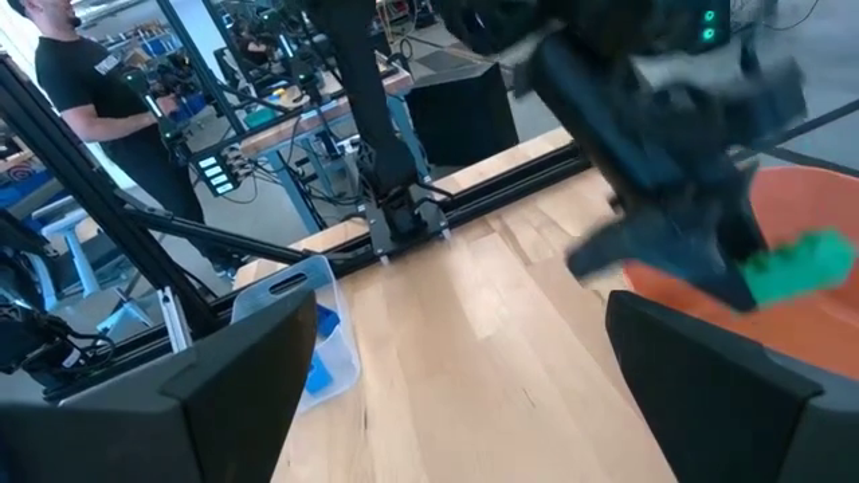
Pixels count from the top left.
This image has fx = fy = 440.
how much left or right till im lined up with the green block at (807, 266)
I need it in millimetres. Just the number. Use signs: + is right. 200
How far into the scene is the green block at (807, 266), counting from the camera (millimetres)? Just the number. 238
